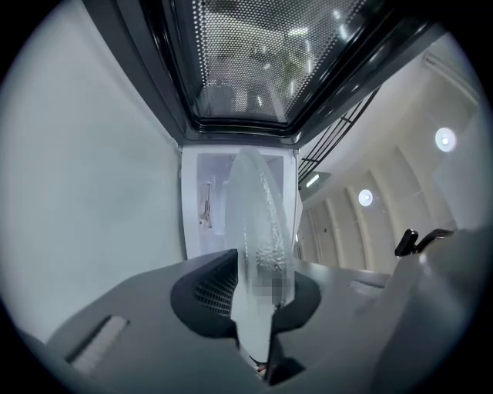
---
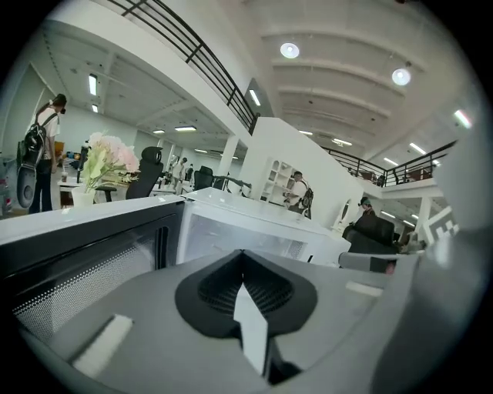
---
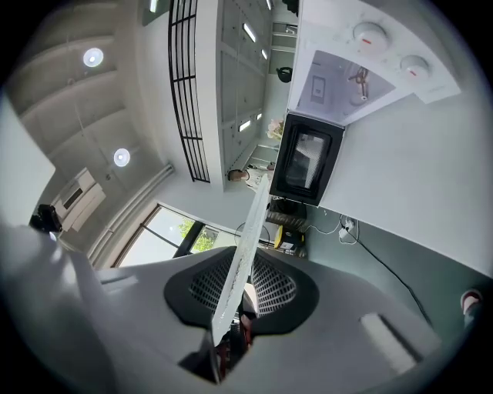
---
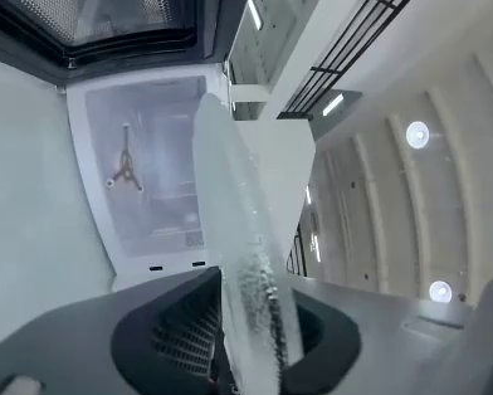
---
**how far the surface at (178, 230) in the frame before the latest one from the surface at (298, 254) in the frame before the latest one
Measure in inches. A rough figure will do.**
131

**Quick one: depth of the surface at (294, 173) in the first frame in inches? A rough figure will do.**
9

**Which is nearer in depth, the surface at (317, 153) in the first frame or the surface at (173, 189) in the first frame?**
surface at (173, 189) in the first frame

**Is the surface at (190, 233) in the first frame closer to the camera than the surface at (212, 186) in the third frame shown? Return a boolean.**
true

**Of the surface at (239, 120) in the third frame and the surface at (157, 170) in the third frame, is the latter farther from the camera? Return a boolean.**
true

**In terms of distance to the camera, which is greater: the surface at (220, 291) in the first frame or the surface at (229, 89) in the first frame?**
surface at (229, 89) in the first frame

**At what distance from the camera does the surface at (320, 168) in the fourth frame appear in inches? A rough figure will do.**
220

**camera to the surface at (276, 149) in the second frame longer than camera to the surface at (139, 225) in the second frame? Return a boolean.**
true

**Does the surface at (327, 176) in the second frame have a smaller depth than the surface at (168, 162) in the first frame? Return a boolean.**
false

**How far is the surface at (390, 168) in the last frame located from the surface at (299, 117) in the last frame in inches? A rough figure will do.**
98

